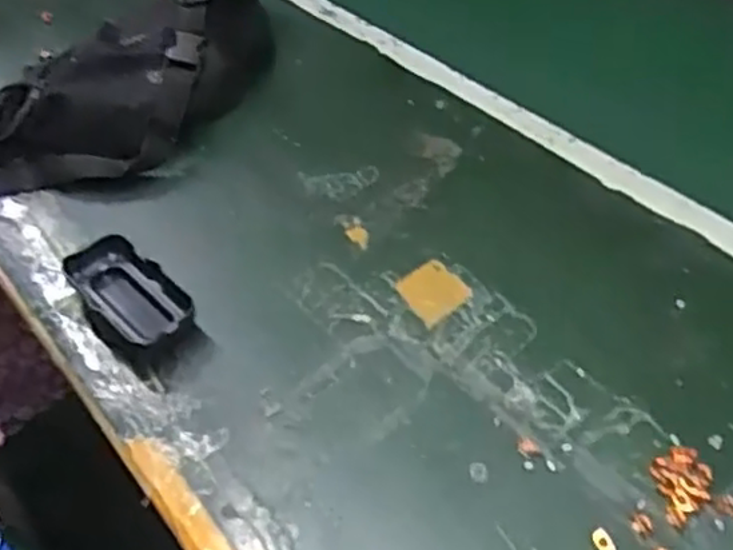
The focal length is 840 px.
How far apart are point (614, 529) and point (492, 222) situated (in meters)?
0.252

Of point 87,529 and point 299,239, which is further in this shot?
point 87,529

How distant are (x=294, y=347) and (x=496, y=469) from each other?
161 millimetres

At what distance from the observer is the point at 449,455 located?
1.686ft

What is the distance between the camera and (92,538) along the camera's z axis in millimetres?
1212

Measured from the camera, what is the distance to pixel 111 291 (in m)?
0.622

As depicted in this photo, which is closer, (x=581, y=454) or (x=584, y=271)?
(x=581, y=454)

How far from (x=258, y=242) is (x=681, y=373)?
12.38 inches

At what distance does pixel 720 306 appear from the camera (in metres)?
0.570

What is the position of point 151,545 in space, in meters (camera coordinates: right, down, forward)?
(-0.301, 0.378, 1.214)

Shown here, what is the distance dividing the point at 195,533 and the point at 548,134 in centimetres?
42.9

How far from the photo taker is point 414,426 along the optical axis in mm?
530

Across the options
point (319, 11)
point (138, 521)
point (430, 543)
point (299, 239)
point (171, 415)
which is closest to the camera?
point (430, 543)

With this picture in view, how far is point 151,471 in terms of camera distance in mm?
522

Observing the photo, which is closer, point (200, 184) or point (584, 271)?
point (584, 271)

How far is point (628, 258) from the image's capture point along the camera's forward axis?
1.988ft

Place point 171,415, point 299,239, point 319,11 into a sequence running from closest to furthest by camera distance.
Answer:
1. point 171,415
2. point 299,239
3. point 319,11

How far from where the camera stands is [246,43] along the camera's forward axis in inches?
29.70

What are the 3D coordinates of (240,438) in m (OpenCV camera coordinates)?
(-0.079, 0.102, 0.537)

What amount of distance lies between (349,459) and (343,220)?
201 mm

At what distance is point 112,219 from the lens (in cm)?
68.4

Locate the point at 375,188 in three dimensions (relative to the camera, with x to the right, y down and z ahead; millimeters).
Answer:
(8, -70, 675)

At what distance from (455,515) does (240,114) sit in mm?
415
